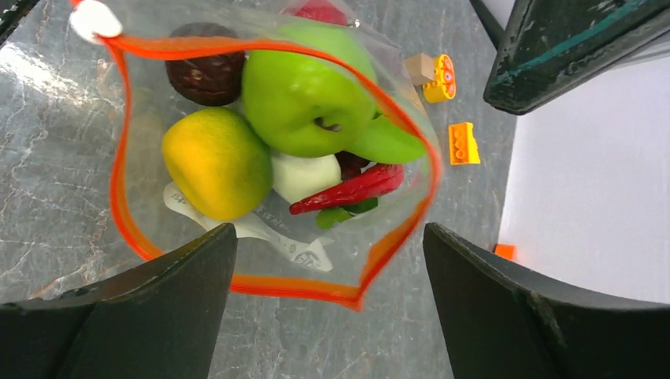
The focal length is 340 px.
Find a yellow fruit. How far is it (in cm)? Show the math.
Position in the image: (215, 153)
Endpoints: (182, 118), (255, 207)
Span in the image = sqrt((255 - 182)^2 + (207 - 118)^2) = 115 px
Physical span: about 6.9 cm
Depth = focal length * physical span / span in the image = 340 * 6.9 / 115 = 20.4 cm
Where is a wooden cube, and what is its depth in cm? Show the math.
Position in the image: (419, 63)
Endpoints: (417, 54), (427, 82)
Span in the image = sqrt((427 - 417)^2 + (82 - 54)^2) = 30 px
Physical span: about 3.9 cm
Depth = focal length * physical span / span in the image = 340 * 3.9 / 30 = 44.2 cm
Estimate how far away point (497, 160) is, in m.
0.675
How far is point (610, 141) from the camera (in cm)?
63.8
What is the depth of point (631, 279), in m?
0.529
